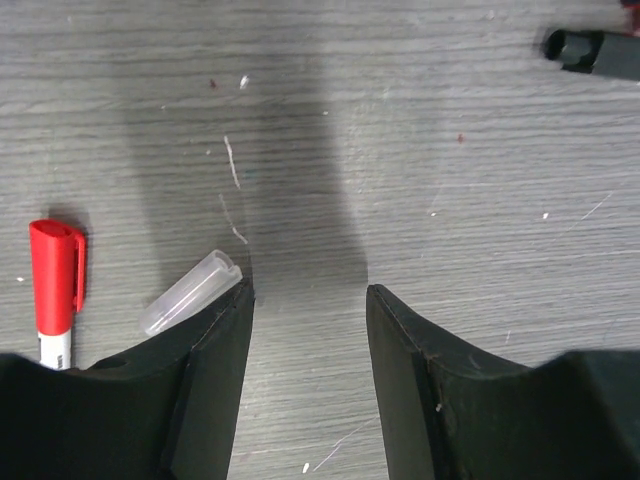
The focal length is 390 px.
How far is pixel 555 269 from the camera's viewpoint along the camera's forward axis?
0.168 metres

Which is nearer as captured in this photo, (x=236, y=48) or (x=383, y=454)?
(x=236, y=48)

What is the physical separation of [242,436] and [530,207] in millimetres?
166

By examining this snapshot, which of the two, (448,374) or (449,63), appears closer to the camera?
(448,374)

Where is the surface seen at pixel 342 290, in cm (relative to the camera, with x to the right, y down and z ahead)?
(1.1, 1.8, 15.8)

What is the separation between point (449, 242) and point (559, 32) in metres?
0.076

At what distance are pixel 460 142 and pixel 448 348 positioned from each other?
7.9cm

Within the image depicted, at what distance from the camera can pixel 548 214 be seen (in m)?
0.154

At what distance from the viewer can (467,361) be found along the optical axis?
0.074 metres

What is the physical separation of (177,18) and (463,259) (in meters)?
0.130

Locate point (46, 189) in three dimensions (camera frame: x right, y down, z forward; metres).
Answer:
(-0.085, -0.017, 0.123)

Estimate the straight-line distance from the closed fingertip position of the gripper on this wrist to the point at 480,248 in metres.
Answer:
0.071

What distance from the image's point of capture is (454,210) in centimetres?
14.7

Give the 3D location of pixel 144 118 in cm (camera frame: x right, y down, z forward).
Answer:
(-5.1, -3.8, 11.7)

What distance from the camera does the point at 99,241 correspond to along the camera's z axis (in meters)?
0.133

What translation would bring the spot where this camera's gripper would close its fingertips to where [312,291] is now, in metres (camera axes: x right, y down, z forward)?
(0.001, 0.001, 0.006)

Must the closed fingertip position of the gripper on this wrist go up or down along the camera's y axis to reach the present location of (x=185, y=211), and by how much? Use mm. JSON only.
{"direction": "up", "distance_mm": 29}

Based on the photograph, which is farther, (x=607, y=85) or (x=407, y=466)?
(x=607, y=85)

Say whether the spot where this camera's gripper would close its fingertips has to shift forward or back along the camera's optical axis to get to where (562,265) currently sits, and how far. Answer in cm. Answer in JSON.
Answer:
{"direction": "forward", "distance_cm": 1.8}

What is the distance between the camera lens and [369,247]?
0.150 metres

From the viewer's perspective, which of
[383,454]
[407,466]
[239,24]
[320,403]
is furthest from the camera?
[383,454]

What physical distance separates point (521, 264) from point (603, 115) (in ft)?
0.204

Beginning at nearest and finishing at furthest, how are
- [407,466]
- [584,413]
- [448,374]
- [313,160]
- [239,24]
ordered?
[584,413]
[448,374]
[407,466]
[239,24]
[313,160]

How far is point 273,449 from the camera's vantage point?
0.199 m

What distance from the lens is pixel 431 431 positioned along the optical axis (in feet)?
0.220

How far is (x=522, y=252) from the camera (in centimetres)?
16.1

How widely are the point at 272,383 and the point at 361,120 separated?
0.390 ft
